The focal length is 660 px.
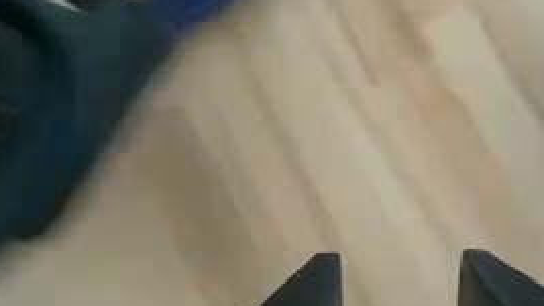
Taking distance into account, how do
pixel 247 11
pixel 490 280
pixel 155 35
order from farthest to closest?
pixel 247 11 > pixel 155 35 > pixel 490 280

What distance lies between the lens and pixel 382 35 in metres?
0.254

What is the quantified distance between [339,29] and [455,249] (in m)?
0.095

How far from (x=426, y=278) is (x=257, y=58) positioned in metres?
0.104

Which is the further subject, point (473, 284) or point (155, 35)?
point (155, 35)

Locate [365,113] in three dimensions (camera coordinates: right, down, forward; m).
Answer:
(0.036, -0.015, 0.247)

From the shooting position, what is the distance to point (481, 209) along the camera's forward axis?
0.235m

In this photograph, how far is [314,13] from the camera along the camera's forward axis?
258mm

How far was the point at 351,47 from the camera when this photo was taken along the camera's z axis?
0.833ft

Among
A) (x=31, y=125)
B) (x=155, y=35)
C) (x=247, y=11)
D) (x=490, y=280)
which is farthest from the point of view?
(x=247, y=11)

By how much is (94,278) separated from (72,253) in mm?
12

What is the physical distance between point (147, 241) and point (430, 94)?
0.118 m

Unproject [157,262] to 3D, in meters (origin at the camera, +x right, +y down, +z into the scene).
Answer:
(-0.040, 0.039, 0.240)

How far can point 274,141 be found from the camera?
0.812 feet

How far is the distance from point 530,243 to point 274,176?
0.318 feet

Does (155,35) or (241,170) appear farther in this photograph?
(241,170)

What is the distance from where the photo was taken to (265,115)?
0.820ft

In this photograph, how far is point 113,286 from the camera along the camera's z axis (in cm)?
24.0

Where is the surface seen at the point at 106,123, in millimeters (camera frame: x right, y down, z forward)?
(-35, -6, 146)

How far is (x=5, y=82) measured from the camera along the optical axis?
0.147 m

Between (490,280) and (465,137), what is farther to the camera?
(465,137)

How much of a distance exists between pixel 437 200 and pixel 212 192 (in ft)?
0.269

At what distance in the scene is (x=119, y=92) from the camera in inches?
5.88
